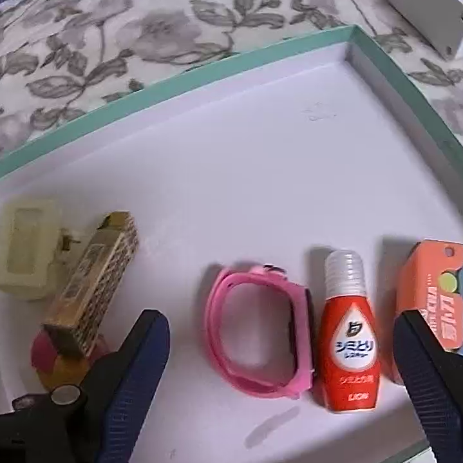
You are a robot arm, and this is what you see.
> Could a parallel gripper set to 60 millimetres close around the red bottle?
yes
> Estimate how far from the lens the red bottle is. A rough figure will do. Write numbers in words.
one hundred fifty-nine millimetres
